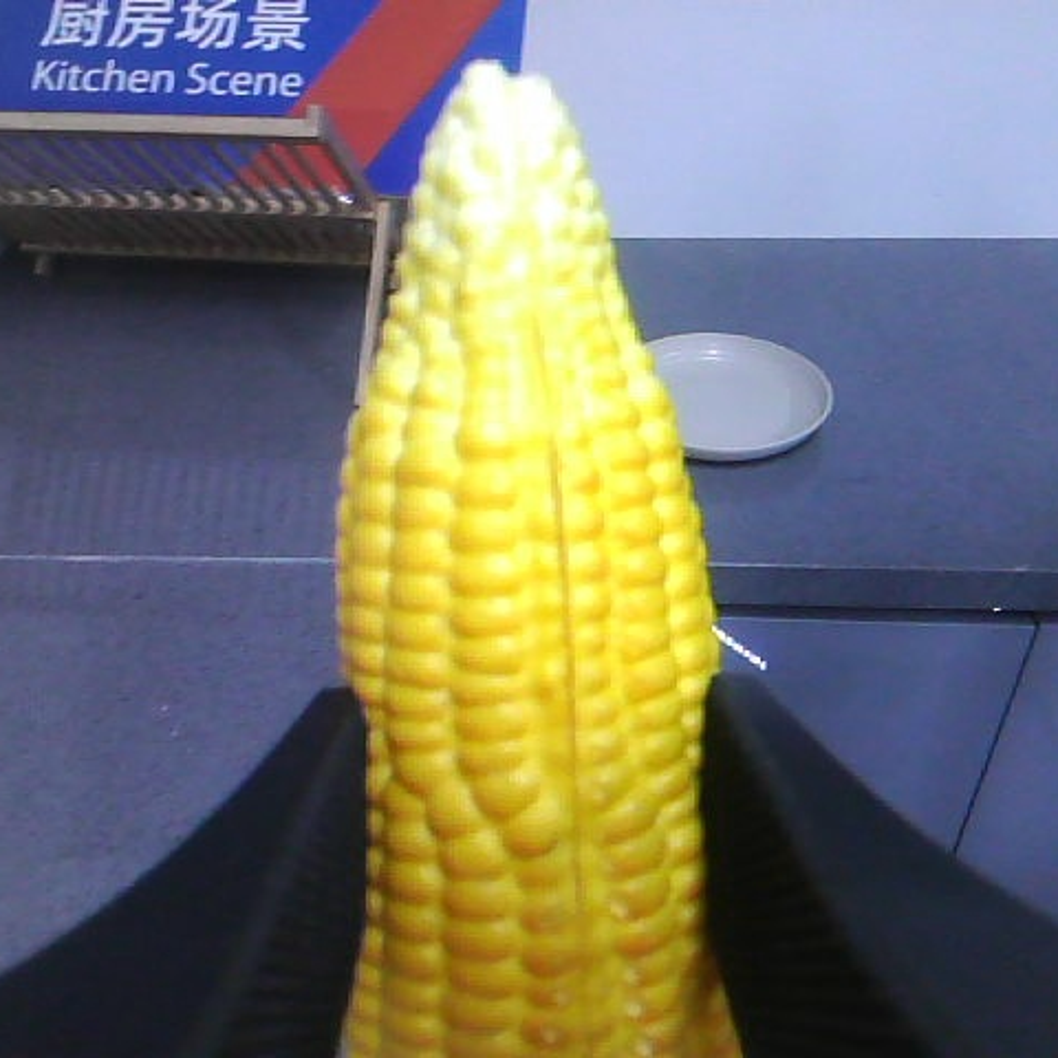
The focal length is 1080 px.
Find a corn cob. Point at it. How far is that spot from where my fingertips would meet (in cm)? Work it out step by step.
Where the fingertips would meet: pixel (533, 754), depth ≈ 12.0 cm
Corn cob: pixel (525, 611), depth ≈ 10.5 cm
Forward = object depth - fingertip depth = 10.5 - 12.0 = -1.5 cm
Right of the fingertips ≈ -0.1 cm
Down from the fingertips ≈ -1.8 cm
Distance = sqrt(forward^2 + right^2 + down^2) = sqrt((-1.5)^2 + (-0.1)^2 + (-1.8)^2) = 2.3 cm
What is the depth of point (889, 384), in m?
0.999
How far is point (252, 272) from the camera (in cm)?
121.1
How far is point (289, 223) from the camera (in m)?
1.097
